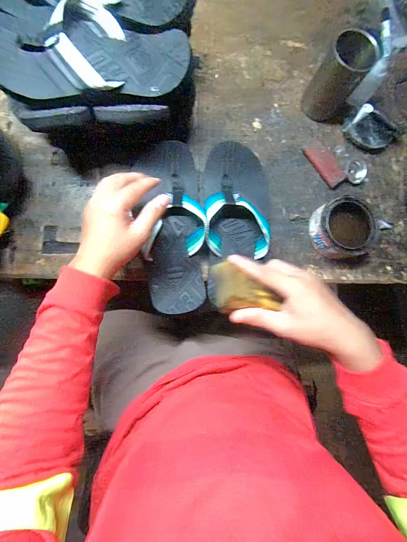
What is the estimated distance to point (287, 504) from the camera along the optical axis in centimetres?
21.6

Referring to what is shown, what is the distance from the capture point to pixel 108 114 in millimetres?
328

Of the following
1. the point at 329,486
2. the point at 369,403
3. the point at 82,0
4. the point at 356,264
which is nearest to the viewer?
the point at 329,486

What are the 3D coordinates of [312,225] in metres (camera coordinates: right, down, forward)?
(0.197, -0.081, 0.427)

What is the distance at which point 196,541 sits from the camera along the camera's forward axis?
191 millimetres

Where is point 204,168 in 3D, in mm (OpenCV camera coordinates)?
(1, -176, 407)

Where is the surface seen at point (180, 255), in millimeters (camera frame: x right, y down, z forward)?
(-37, -25, 385)

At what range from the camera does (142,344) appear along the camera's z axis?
0.43 meters

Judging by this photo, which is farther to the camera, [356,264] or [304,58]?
[304,58]

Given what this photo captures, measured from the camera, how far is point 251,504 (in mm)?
216

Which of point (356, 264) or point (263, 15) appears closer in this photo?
point (356, 264)

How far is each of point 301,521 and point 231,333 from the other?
0.27 metres

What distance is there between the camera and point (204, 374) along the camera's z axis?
41.0 centimetres

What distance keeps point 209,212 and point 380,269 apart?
13.58 inches

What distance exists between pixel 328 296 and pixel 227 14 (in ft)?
1.96

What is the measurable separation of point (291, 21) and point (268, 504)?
803 mm

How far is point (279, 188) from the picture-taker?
0.45 meters

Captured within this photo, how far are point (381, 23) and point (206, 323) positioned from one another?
2.430 ft

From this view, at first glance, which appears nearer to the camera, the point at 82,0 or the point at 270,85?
the point at 82,0

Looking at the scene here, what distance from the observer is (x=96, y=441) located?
352 millimetres

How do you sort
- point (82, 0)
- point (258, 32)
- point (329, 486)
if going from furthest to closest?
point (258, 32)
point (82, 0)
point (329, 486)

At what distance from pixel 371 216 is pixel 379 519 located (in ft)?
1.31

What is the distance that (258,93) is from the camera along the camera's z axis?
47.1 centimetres
